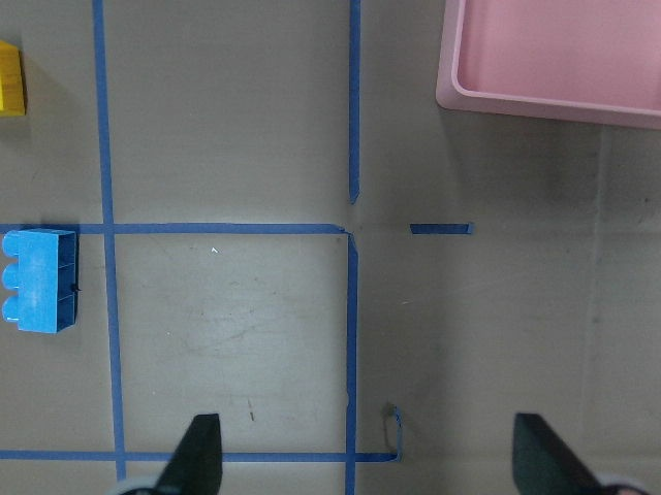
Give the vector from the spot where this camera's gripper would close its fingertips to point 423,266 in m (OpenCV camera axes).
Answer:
(0.078, -0.041, 0.315)

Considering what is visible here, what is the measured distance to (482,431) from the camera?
0.495m

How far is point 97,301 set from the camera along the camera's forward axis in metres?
0.480

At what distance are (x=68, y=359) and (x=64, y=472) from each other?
12.4 centimetres

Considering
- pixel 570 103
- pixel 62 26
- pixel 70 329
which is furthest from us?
pixel 70 329

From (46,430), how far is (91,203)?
0.796 ft

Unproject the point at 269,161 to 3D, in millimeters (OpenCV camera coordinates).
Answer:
(-62, -85, 463)

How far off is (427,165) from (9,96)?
1.286 feet

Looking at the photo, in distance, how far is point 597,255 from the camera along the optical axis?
473mm

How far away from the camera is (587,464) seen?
499 millimetres

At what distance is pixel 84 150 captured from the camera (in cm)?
46.3

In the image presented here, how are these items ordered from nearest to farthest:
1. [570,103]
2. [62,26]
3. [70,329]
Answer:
[570,103] → [62,26] → [70,329]

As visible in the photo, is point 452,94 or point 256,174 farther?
point 256,174

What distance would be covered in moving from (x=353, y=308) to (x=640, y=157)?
1.033ft

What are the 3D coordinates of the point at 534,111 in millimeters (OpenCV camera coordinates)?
(172, -118, 408)

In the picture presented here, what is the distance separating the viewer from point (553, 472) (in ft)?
0.390

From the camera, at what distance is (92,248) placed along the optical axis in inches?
18.67

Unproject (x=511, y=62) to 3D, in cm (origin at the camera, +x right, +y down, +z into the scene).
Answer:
(16.7, -17.6, 44.9)

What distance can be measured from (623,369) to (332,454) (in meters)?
0.310

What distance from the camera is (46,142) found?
462 mm

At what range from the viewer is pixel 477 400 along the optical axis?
49.1 cm

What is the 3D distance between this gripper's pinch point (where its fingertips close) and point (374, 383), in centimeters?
33.9

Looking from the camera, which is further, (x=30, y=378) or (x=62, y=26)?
(x=30, y=378)

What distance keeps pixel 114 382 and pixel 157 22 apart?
35.7 cm

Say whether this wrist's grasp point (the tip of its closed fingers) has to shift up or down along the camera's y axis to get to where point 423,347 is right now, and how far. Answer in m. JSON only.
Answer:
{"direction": "down", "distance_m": 0.041}

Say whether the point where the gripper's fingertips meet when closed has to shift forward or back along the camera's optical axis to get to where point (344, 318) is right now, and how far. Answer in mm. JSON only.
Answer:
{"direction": "forward", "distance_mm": 321}

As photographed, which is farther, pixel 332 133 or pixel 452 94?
pixel 332 133
